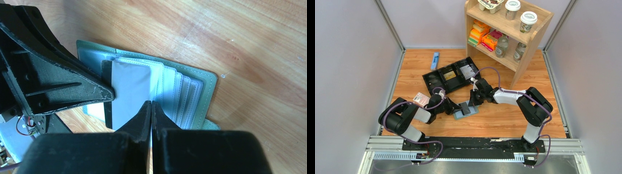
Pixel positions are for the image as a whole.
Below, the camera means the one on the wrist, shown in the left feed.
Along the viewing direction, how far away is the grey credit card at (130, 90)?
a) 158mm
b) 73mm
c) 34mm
a
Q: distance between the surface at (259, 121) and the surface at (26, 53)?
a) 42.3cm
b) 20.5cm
b
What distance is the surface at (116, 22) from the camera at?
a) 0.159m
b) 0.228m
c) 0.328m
a
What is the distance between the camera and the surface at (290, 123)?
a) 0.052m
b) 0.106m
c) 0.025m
b
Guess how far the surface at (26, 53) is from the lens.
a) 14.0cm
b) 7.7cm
a
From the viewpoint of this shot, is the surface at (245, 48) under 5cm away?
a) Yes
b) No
b
